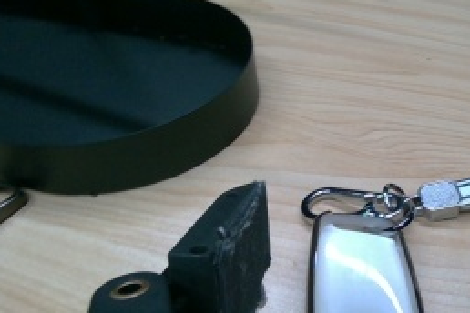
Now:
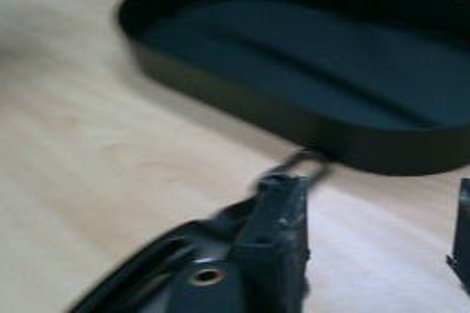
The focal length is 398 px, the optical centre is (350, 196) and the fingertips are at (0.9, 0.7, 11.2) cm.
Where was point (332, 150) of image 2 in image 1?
[25, 177]
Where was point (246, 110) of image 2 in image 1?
out of view
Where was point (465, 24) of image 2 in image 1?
[205, 26]
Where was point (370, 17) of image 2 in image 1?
[111, 27]
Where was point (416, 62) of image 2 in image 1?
[155, 70]
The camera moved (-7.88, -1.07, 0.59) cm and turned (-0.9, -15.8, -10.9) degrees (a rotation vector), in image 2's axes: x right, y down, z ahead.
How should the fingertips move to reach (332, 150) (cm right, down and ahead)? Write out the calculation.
Match in image 1: (25, 177)
Lens distortion: small
Corrected for the turn = (25, 177) rotated by (0.9, 15.8, 10.9) degrees = (185, 132)
Parallax in x = 185 - 332 = -147 px
Pixels from centre = 185 - 350 = -165 px
Depth = (focal length * move right - pixels from centre * move ahead) / parallax = (398 * (-7.88) - (-165) * 0.59) / (-147) = (-3136.24 - (-97.35)) / (-147) = -3038.89 / (-147) = 20.7 cm
Right of the camera = (x - centre x) * depth / focal length = (332 - 350) * 20.7 / 398 = -0.9 cm
Down from the camera = (y - centre y) * depth / focal length = (150 - 196) * 20.7 / 398 = -2.4 cm
Offset = (right, down, depth) - fingertips = (-0.9, -2.4, 20.7) - (0.9, 0.7, 11.2) = (-1.8, -3.1, 9.5) cm
Between the fingers? no
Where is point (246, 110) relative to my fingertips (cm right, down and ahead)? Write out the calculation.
Match in image 1: out of view, so can't triangulate
Estimated depth: about 22.1 cm
Right of the camera = (x - centre x) * depth / focal length = (246 - 350) * 22.1 / 398 = -5.8 cm
Down from the camera = (y - centre y) * depth / focal length = (110 - 196) * 22.1 / 398 = -4.8 cm
Offset = (right, down, depth) - fingertips = (-5.8, -4.8, 22.1) - (0.9, 0.7, 11.2) = (-6.7, -5.5, 10.9) cm
Between the fingers? no
